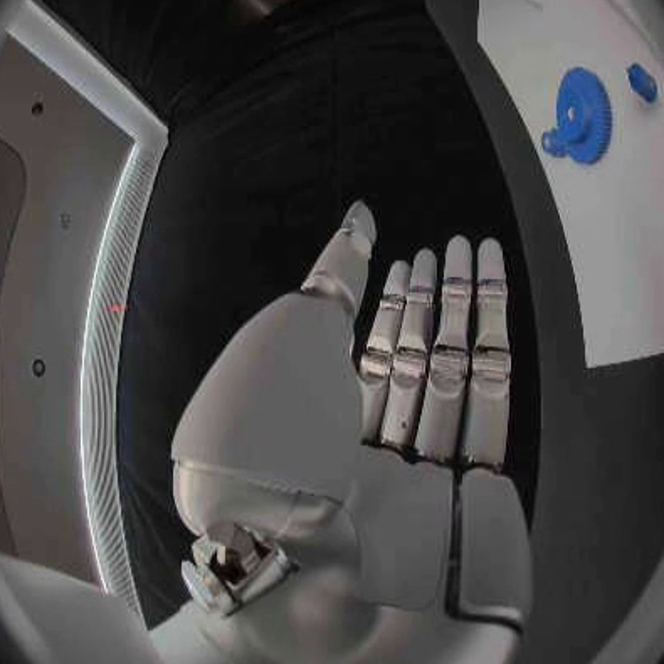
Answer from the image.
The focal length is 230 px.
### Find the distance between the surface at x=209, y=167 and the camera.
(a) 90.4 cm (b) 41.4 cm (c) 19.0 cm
a

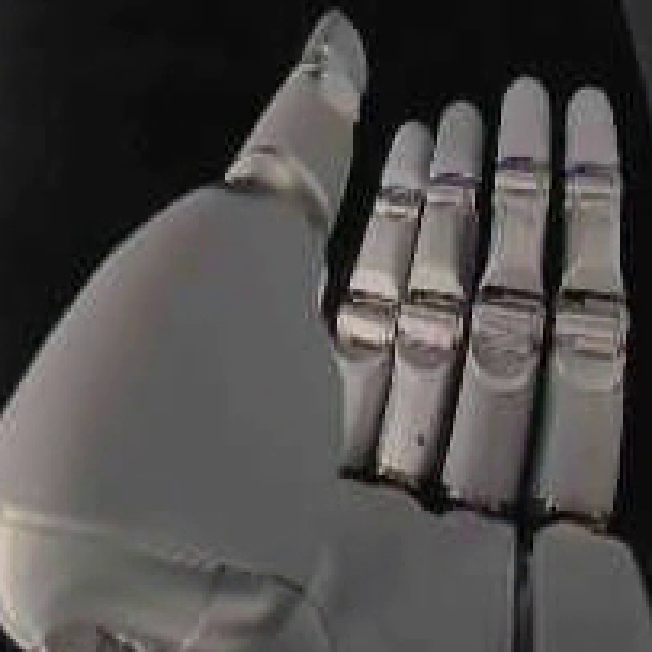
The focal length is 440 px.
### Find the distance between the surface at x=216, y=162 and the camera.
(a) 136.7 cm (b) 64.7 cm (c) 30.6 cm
b

